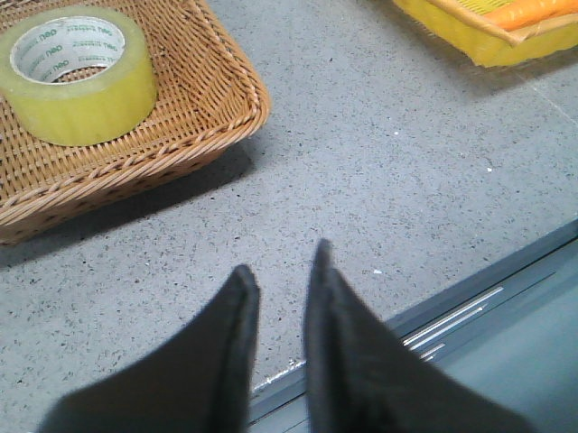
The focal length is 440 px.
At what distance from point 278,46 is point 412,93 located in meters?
0.142

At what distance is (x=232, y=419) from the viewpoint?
0.251ft

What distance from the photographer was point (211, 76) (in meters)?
0.358

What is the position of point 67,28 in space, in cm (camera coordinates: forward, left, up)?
(36.0, 17.9, 13.5)

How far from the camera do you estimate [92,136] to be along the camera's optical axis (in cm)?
33.9

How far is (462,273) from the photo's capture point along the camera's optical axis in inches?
12.20

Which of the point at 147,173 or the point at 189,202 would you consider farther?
the point at 189,202

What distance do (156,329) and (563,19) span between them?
1.254 feet

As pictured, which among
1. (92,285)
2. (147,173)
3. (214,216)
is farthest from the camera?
(214,216)

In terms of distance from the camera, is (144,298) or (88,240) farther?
(88,240)

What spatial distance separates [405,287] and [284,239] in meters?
0.090

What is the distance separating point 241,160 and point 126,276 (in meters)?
0.126

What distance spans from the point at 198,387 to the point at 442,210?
305 millimetres

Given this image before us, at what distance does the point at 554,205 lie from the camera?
0.346 meters

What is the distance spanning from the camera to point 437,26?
420 millimetres

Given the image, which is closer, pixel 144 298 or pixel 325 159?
pixel 144 298

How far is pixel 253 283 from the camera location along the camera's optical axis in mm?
102

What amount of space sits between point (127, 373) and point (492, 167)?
35.8cm

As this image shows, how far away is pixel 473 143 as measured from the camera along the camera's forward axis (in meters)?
0.380

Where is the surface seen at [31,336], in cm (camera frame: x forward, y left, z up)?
(27.6, 16.0, -8.7)

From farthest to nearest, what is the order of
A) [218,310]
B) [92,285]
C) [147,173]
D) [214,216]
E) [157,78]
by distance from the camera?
[157,78], [214,216], [92,285], [147,173], [218,310]

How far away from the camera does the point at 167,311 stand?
0.945 ft

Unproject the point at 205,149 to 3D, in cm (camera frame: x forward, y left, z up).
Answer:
(28.4, 5.4, 3.0)
